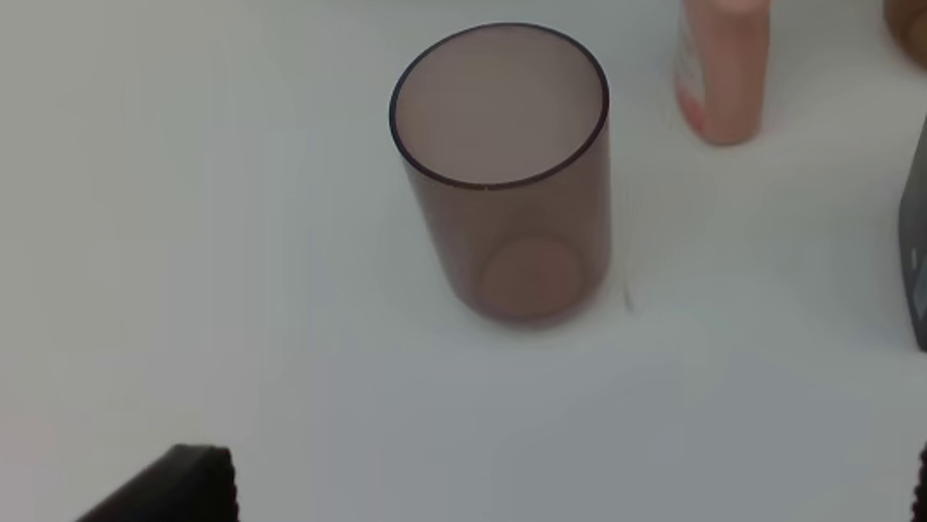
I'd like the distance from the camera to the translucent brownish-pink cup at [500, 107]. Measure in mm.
382
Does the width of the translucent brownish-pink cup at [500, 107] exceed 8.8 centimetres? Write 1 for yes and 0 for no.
0
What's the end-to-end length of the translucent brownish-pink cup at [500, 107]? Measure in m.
0.110
